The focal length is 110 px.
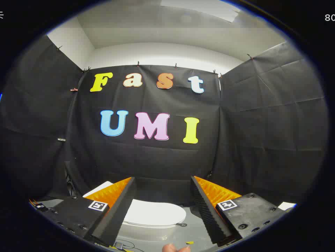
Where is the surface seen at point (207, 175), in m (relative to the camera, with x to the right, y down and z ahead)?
(0.441, 0.614, 1.099)

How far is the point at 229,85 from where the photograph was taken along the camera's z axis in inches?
44.26

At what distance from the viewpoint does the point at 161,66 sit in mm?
1310

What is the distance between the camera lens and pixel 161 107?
1.184 metres

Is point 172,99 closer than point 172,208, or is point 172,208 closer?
point 172,208

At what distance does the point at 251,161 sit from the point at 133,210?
40.50 inches

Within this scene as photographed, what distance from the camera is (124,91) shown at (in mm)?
1184

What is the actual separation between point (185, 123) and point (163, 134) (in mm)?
273

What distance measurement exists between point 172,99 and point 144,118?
378mm

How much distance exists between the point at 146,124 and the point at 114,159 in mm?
523

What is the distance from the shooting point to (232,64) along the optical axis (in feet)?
6.031

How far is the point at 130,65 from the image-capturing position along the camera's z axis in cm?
128.8

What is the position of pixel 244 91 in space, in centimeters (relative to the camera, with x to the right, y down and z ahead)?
(78.4, -41.4, 91.9)

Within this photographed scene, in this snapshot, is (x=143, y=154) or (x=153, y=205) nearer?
(x=153, y=205)

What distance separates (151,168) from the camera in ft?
3.378

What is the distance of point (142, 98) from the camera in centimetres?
118.6
